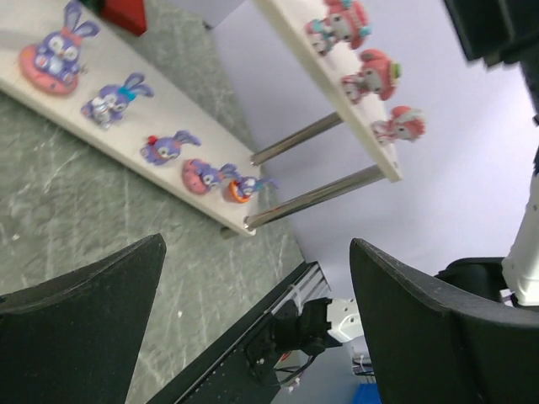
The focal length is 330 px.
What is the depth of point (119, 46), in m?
0.510
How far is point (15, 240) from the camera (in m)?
0.372
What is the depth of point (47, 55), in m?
0.375
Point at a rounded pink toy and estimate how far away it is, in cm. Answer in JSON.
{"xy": [407, 125], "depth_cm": 41.2}
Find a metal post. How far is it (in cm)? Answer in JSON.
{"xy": [332, 119], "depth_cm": 59.4}
